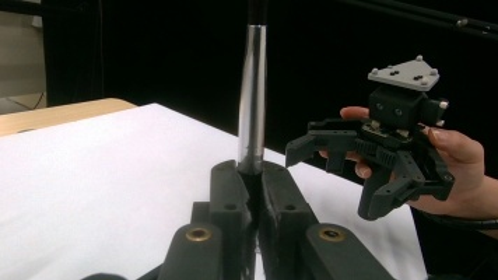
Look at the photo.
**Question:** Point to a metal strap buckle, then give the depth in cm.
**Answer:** no metal strap buckle visible

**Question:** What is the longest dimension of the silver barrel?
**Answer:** about 4.3 cm

